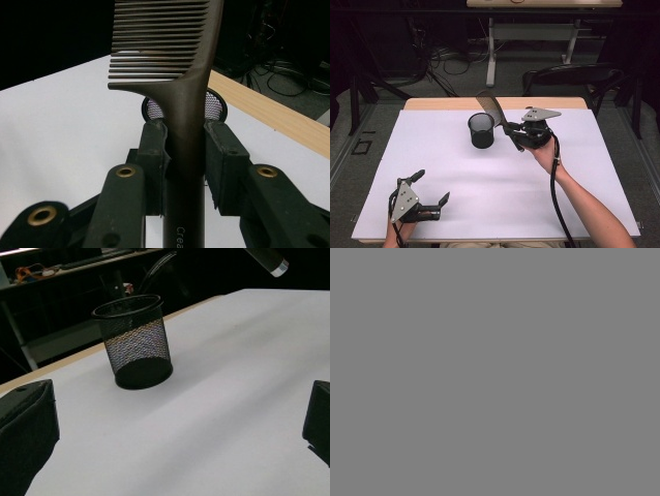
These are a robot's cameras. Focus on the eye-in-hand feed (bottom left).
**Let me know whether the cup at x=137, y=341 exceeds 5 cm in width. Yes or no?**
yes

**Please tell me how long the cup at x=137, y=341 is. (Unit: centimetres) Just the number.**
11.9

